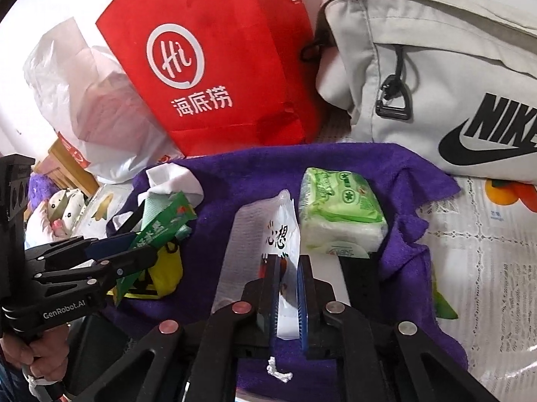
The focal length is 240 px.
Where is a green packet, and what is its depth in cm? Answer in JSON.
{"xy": [334, 196], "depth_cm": 15.4}
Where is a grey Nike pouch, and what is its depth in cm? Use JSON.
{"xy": [468, 81], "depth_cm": 12.1}
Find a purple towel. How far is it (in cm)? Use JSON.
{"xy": [402, 181], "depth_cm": 16.9}
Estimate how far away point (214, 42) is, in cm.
17.5
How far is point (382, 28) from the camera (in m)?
0.137
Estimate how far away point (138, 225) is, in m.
0.211
